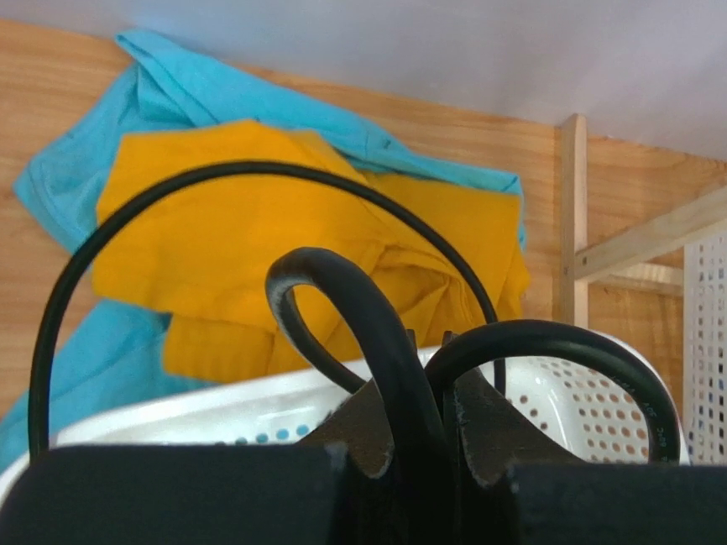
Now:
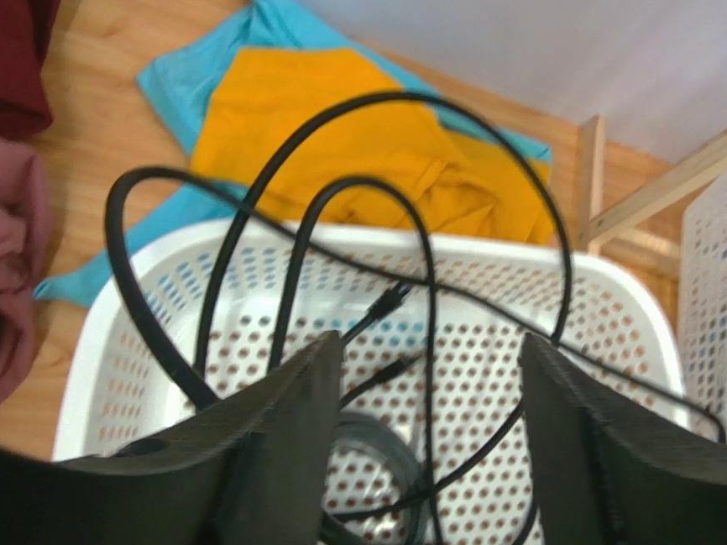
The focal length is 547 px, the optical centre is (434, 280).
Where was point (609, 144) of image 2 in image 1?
[594, 146]
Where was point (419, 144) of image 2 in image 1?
[349, 229]
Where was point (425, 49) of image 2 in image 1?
[357, 73]
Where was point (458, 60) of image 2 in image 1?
[399, 78]
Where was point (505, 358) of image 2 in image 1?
hidden
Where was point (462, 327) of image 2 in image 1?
hidden
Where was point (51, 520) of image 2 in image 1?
on the gripper
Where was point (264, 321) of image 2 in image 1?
hidden
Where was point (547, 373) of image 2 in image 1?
on the gripper
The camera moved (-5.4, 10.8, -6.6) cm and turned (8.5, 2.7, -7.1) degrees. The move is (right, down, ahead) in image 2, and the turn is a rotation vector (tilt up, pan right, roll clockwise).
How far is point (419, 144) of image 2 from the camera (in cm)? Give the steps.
Same point in image 1: (349, 229)
Lens distortion: small
With the camera's turn undone = (349, 229) rotated by (-8.5, -2.7, 7.1) degrees = (325, 298)
Shift in y = 298 − 144 = 154 px
Pixels from centre = 298 − 280 = 18 px
Depth = (focal length × move down − pixels from centre × move ahead) / shift = (547 × 10.8 − 18 × (-6.6)) / 154 = (5907.6 − (-118.8)) / 154 = 6026.4 / 154 = 39.1 cm
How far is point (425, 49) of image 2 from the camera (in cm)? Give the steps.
Same point in image 1: (357, 73)
Lens distortion: small
With the camera's turn undone = (357, 73) rotated by (-8.5, -2.7, 7.1) degrees = (355, 151)
Shift in y = 151 − 49 = 102 px
Pixels from centre = 151 − 280 = -129 px
Depth = (focal length × move down − pixels from centre × move ahead) / shift = (547 × 10.8 − (-129) × (-6.6)) / 102 = (5907.6 − 851.4) / 102 = 5056.2 / 102 = 49.6 cm
